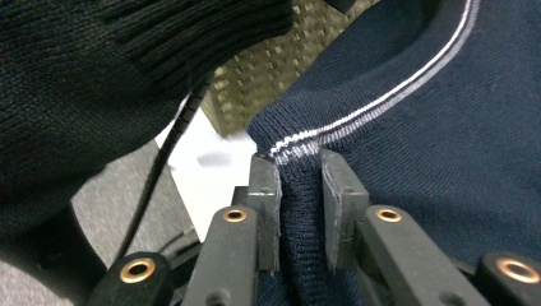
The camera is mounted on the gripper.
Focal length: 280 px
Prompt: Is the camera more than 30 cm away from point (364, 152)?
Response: no

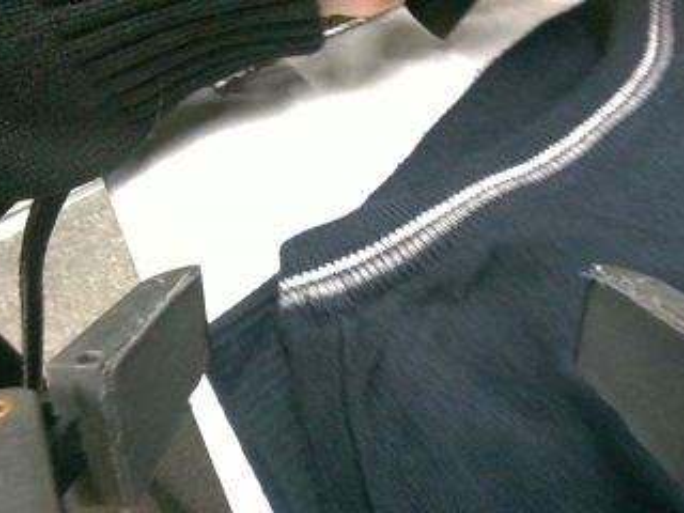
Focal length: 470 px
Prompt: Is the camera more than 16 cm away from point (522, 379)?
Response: no

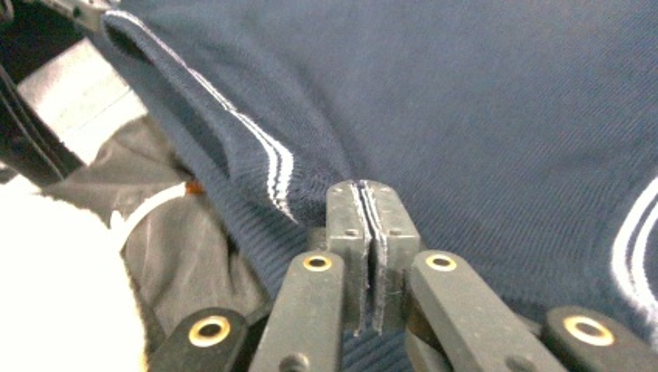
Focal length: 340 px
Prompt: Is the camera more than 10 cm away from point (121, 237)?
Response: yes

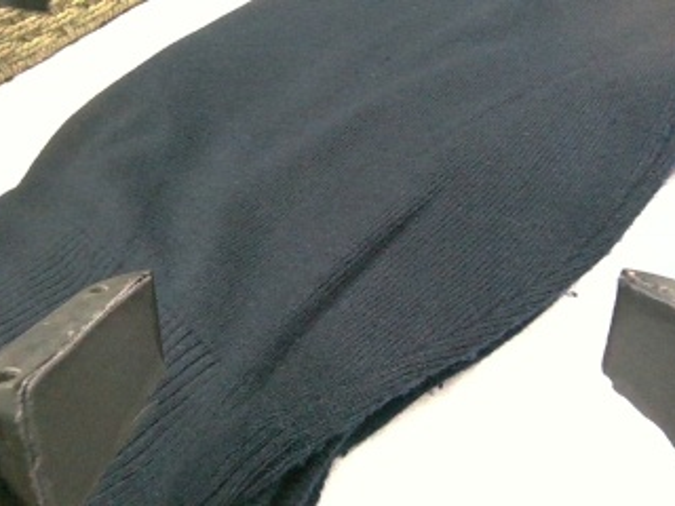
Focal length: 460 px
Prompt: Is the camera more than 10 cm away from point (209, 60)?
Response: yes

